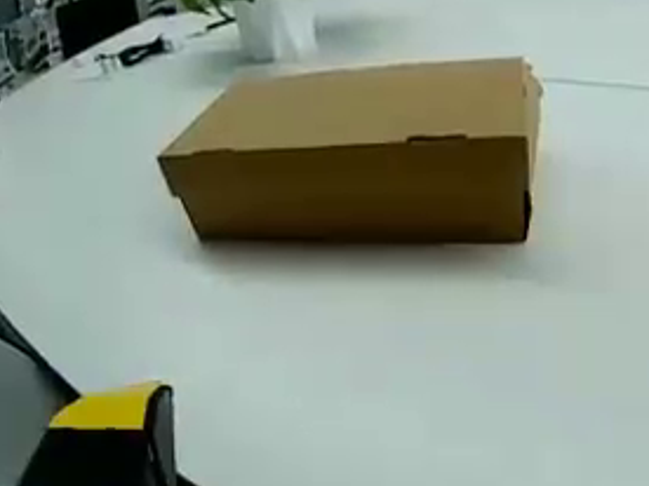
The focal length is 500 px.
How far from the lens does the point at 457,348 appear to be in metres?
0.298

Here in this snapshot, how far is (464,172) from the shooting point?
0.325 meters

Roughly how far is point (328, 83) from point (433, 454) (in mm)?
332

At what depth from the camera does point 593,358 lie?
26.0 cm

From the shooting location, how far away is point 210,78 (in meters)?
0.875

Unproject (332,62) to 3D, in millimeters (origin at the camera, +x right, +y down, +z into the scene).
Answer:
(7, -298, 786)

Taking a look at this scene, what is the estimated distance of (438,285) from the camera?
346 mm

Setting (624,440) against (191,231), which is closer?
(624,440)

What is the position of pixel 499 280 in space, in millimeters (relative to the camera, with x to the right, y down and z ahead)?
(121, 28, 331)

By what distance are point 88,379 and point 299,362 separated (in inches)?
7.00

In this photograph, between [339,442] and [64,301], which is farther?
[64,301]

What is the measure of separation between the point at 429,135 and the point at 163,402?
0.868 ft

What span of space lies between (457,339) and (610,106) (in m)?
0.360

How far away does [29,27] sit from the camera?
187.90 inches

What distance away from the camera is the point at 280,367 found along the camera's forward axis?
0.325 metres

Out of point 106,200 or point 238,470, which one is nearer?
point 238,470

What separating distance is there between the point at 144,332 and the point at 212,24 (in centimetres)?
117.5

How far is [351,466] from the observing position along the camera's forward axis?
10.10 inches

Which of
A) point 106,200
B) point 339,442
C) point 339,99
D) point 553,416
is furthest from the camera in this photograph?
point 106,200

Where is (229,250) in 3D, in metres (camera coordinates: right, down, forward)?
(-0.086, 0.008, 0.441)

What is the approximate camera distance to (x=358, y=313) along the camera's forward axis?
345 millimetres

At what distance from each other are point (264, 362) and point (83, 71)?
132.8 cm

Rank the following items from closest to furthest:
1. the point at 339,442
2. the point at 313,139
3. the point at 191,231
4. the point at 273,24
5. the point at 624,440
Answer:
the point at 624,440
the point at 339,442
the point at 313,139
the point at 191,231
the point at 273,24
